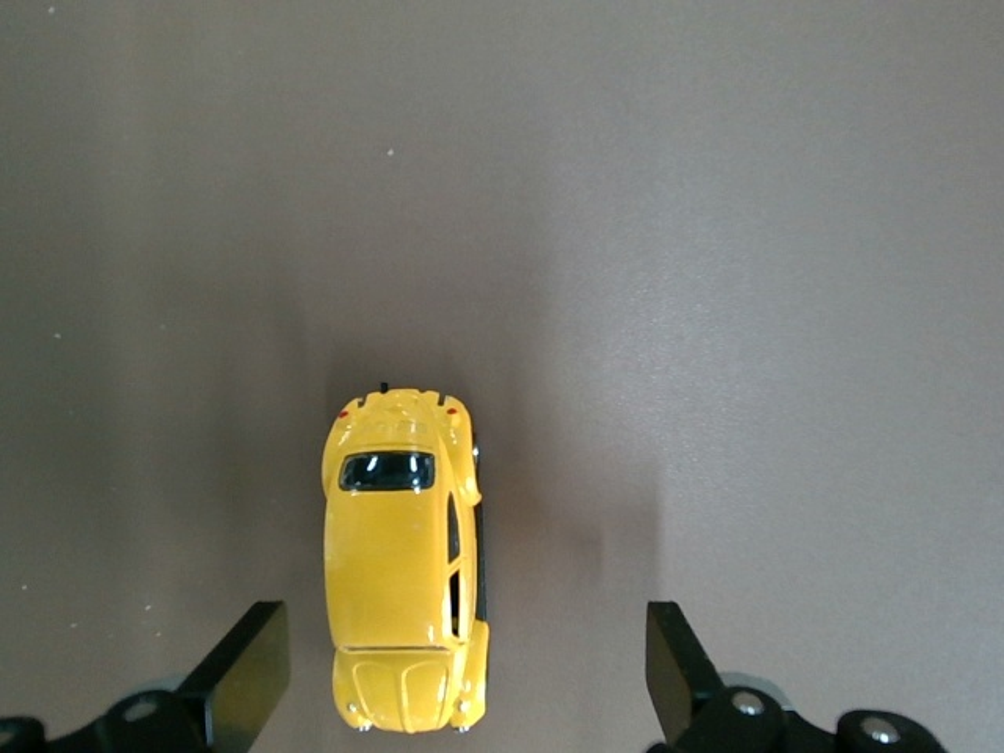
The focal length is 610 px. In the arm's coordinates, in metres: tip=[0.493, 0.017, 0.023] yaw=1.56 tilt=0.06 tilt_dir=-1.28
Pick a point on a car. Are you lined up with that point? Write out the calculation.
Car: pixel (402, 554)
Going straight down, the gripper lands at: (473, 595)
Gap right in the picture ≈ -0.017 m
Gap up in the picture ≈ 0.018 m
Picture right, in the arm's axes = (cos(yaw), sin(yaw)) = (cos(1.56), sin(1.56)) = (0.011, 1.000)
Picture up, in the arm's axes = (-sin(yaw), cos(yaw)) = (-1.000, 0.011)
Move = gap right * picture right + gap up * picture up = -0.017 * (0.011, 1.000) + 0.018 * (-1.000, 0.011) = (-0.018, -0.017) m
New position = tip + move = (0.493, 0.017) + (-0.018, -0.017) = (0.475, 0.000) m
Distance to move = sqrt((-0.018)^2 + (-0.017)^2) = 0.025 m
Lined up (within 0.02 m)? 0.025 >= 0.02, so no
